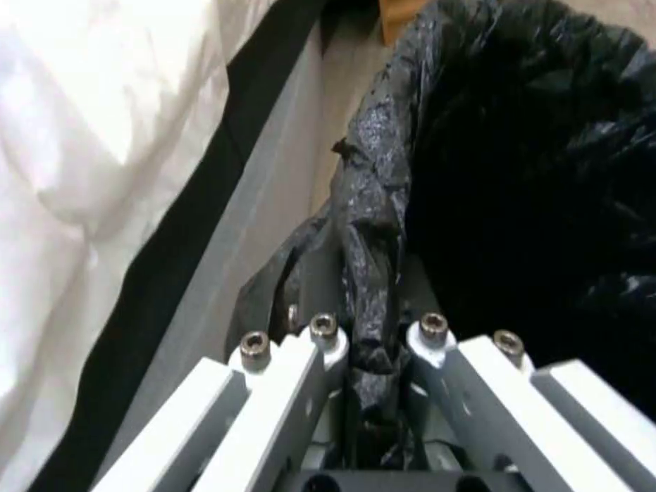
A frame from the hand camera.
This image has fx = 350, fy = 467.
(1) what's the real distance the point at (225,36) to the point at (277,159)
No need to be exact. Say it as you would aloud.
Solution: eighteen centimetres
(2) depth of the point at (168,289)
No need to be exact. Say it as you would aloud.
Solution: thirty-nine centimetres
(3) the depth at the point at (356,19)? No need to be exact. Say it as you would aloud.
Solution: one hundred twenty-two centimetres
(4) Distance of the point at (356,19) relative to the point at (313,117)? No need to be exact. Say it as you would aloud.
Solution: fifty-eight centimetres
